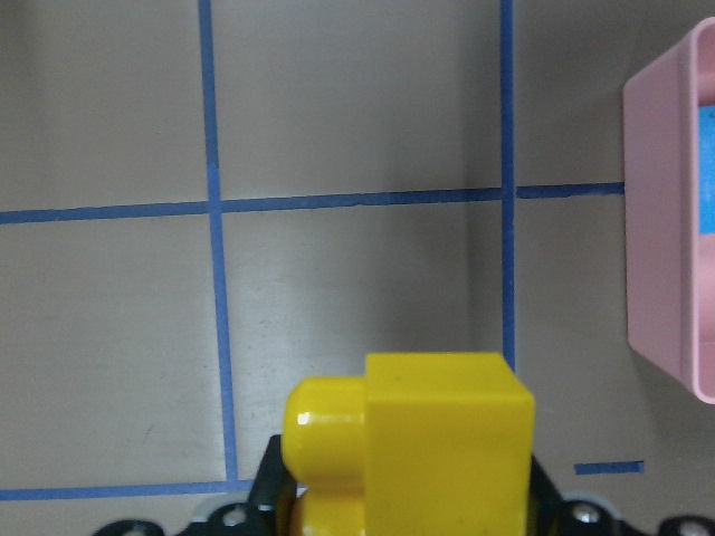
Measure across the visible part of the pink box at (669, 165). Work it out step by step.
Real span ~ 22.4 cm
Endpoints: (669, 50), (669, 372)
Span in pixels = 372 - 50 = 322 px
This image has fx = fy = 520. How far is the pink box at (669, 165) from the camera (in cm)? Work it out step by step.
Distance from the camera = focal length * real span / span in pixels = 520 * 22.4 / 322 = 36.2 cm
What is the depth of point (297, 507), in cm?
13.5
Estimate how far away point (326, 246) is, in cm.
43.2
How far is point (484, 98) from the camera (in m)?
0.419
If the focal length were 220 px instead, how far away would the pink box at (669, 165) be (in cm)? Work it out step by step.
Distance from the camera = focal length * real span / span in pixels = 220 * 22.4 / 322 = 15.3 cm
